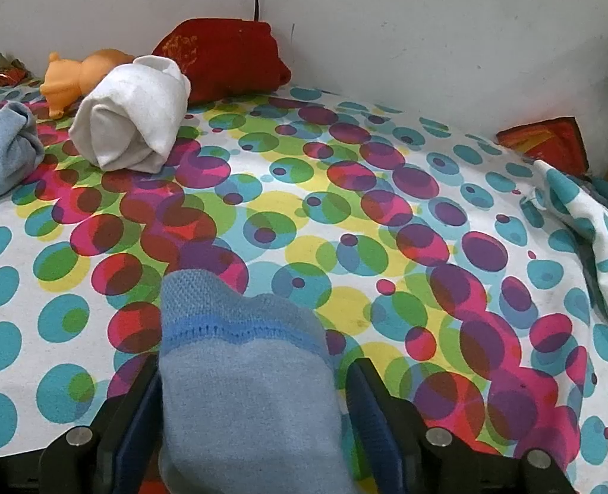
I wonder if the point at 331,81 is further away from the camera than the point at 353,277. Answer: yes
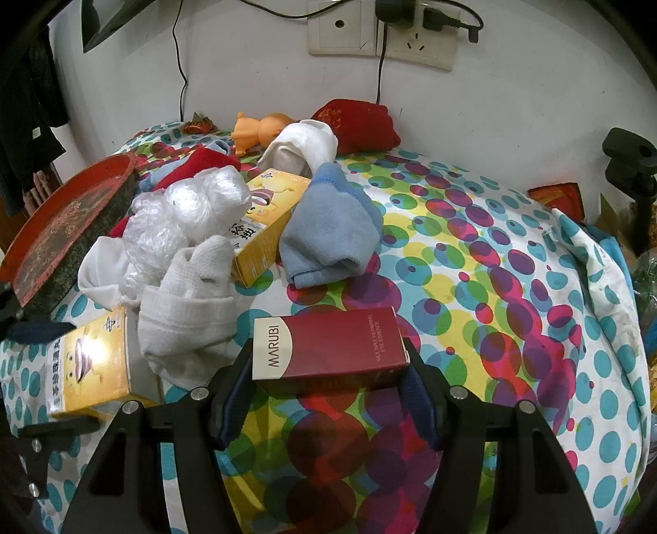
I wonder if the point at 459,91 is further away from the camera than the point at 354,74. Answer: no
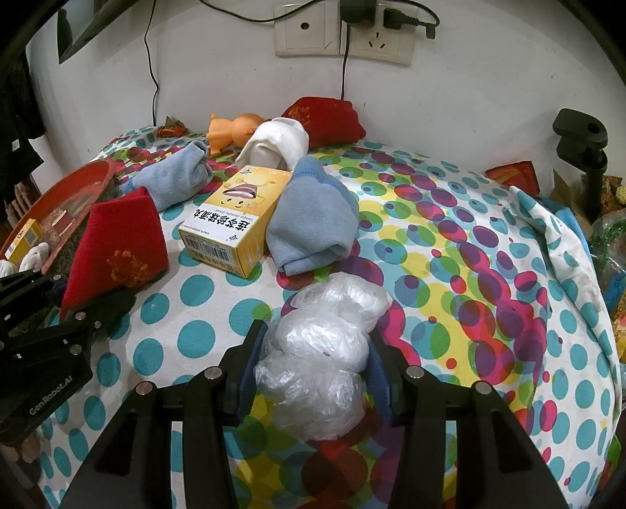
I wonder if the point at 195,399 is further away from the camera than the point at 243,186. Answer: no
